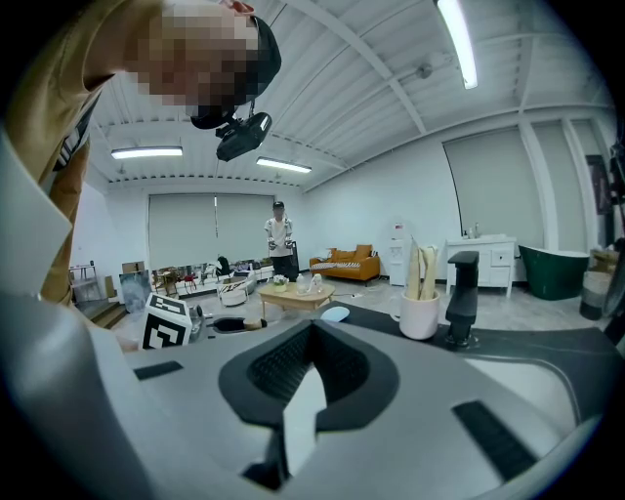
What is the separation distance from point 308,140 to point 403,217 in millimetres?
2240

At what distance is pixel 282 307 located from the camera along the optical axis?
2224 mm

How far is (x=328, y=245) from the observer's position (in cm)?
406.2

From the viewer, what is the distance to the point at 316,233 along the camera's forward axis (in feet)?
14.262

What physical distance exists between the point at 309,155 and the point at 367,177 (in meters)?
1.336

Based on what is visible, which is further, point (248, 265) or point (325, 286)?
point (248, 265)

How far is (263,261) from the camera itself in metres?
4.077

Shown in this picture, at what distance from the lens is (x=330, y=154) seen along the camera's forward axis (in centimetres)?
281.2

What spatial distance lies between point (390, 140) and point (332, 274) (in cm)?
298.9

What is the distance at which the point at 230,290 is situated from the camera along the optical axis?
2554 millimetres

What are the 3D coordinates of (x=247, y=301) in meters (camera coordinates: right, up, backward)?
(-1.218, -1.011, -2.554)

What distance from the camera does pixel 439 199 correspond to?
1938mm

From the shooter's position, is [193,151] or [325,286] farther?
[193,151]

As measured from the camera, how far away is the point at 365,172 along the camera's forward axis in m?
2.930

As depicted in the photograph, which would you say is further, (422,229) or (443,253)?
(422,229)

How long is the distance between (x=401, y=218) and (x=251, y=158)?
3146 millimetres

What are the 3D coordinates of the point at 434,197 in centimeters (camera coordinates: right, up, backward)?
(205.6, 84.3, -200.8)

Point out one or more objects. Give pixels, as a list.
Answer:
- black faucet (461, 292)
